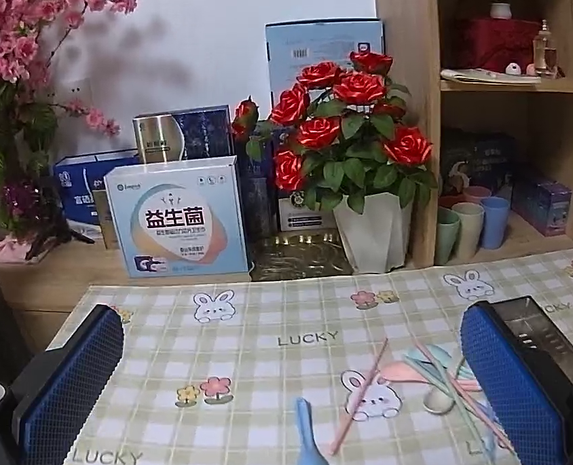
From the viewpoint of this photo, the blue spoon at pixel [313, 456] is 42.9 centimeters away.
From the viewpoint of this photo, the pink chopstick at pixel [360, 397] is 50.9 centimeters away.
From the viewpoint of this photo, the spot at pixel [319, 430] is 46.5 centimeters away.
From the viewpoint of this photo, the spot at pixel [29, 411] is 6.9 centimeters away.
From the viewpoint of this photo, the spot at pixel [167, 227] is 83.7 centimeters away.
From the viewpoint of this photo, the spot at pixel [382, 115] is 61.2 centimeters away.
